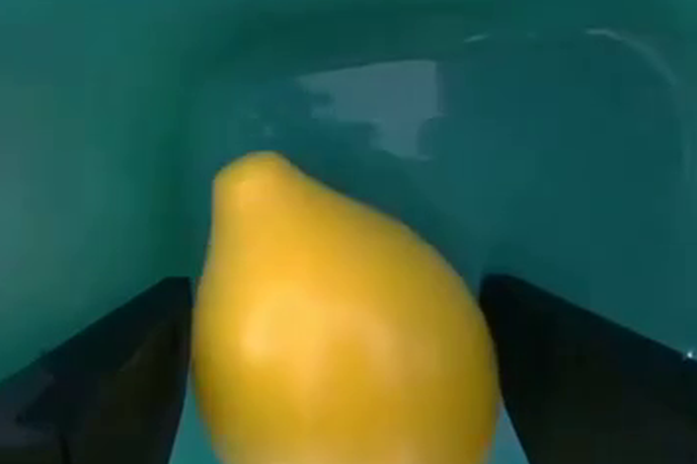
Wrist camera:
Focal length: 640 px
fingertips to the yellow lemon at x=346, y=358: 2.9 centimetres
